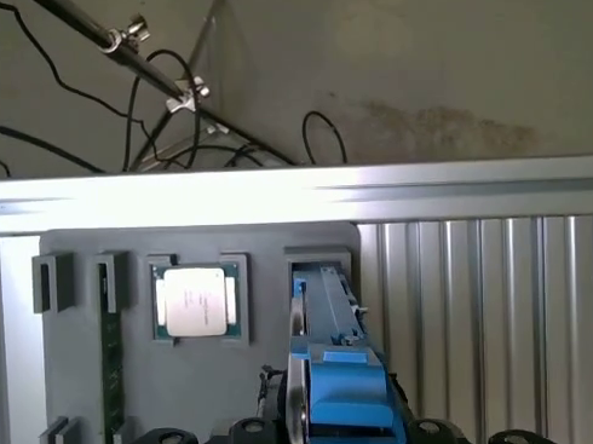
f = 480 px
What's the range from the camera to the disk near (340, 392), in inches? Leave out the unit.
4.4
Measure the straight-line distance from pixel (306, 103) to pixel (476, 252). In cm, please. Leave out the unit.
87.9
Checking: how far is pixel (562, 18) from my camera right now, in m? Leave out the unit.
1.115
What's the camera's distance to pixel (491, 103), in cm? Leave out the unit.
112.1
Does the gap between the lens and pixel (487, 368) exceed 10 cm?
Yes
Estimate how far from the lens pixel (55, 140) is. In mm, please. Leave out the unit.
1148
